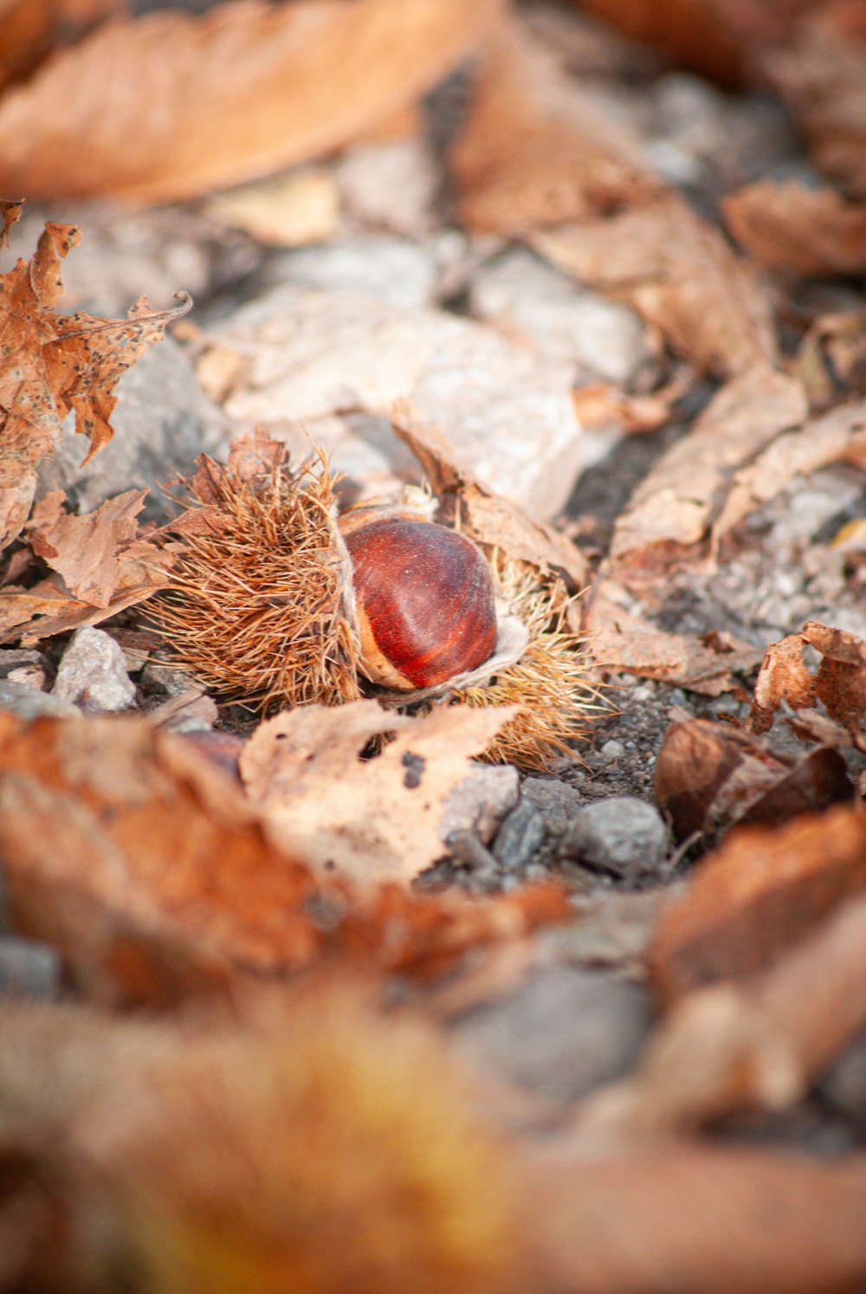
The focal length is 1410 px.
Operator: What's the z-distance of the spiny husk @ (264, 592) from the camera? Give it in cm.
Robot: Approx. 24.0 cm.
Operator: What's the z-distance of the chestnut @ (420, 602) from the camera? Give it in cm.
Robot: Approx. 23.6 cm.
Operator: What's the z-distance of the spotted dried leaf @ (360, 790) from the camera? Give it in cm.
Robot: Approx. 20.4 cm.
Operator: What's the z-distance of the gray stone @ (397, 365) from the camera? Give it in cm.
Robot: Approx. 31.2 cm.
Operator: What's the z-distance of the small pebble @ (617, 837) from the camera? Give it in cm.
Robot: Approx. 20.6 cm.
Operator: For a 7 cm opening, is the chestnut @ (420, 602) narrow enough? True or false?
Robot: True.
